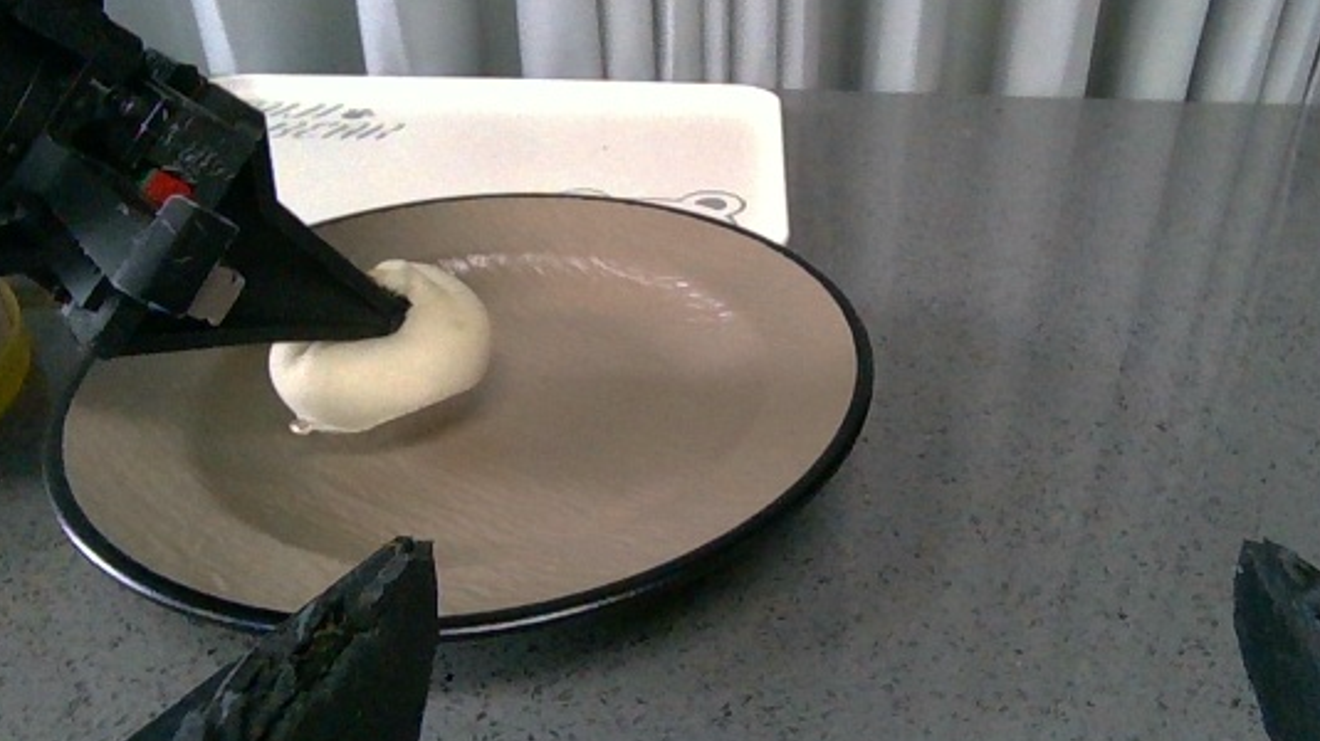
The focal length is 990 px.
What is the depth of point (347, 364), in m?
0.275
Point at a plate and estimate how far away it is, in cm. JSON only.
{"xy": [676, 386], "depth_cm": 31.9}
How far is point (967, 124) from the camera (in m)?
0.651
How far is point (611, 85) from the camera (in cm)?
64.1
